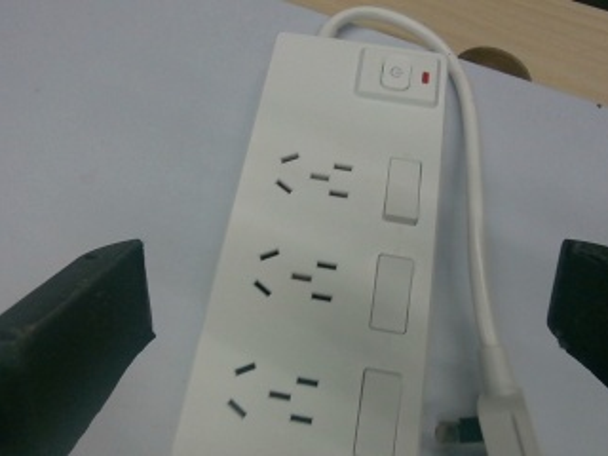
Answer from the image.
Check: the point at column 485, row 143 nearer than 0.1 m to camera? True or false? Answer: False
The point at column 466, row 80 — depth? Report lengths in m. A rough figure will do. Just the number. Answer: 0.21
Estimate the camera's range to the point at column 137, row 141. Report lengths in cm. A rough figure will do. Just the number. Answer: 21
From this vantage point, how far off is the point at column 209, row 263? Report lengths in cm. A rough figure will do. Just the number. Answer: 19
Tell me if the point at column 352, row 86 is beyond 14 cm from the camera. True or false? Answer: True
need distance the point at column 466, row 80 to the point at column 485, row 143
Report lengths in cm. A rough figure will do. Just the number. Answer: 3
